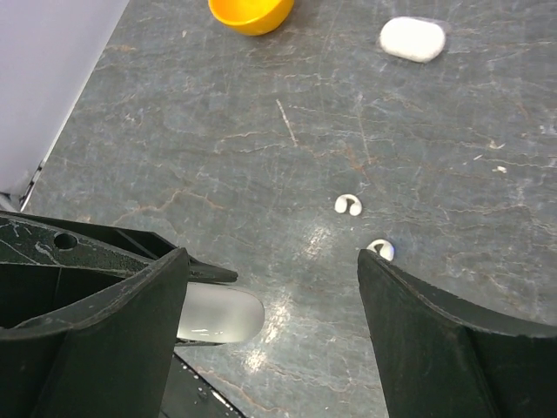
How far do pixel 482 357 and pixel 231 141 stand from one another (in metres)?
0.41

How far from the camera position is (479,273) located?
312 millimetres

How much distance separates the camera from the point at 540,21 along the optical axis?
12.98 inches

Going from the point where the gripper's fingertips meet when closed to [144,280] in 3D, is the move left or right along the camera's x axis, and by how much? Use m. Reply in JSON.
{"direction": "left", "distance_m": 0.040}

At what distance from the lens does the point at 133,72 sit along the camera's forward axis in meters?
0.53

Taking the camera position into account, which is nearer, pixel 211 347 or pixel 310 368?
pixel 310 368

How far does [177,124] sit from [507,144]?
1.293ft

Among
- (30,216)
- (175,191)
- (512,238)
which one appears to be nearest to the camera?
(30,216)

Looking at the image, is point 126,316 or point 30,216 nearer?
point 126,316

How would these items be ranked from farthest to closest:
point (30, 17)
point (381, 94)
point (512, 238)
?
point (30, 17) > point (381, 94) > point (512, 238)

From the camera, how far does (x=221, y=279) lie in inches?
6.81

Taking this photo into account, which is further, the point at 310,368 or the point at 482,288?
the point at 310,368

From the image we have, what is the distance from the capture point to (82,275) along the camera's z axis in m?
0.16

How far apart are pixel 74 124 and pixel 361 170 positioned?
18.75 inches

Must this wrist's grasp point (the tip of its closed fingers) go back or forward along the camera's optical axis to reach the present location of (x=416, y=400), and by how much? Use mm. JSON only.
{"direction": "back", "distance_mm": 61}

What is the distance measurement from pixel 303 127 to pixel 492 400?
366 millimetres

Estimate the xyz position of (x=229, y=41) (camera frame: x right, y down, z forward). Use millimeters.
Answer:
(-66, -232, 467)

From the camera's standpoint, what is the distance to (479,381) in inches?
2.42

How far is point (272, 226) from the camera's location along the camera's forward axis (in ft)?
1.30

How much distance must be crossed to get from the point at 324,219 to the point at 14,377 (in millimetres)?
336

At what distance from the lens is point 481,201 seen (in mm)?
321

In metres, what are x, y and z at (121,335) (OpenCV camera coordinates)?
(-0.039, 0.032, 0.085)

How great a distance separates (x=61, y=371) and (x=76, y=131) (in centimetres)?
59.1

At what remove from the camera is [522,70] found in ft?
1.08

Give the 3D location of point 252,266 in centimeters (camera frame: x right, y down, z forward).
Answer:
(-2.8, 6.6, 39.6)

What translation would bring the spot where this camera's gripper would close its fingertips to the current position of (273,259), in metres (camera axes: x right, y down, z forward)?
(-0.002, 0.035, 0.239)

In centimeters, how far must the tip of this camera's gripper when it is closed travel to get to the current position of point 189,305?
4.2
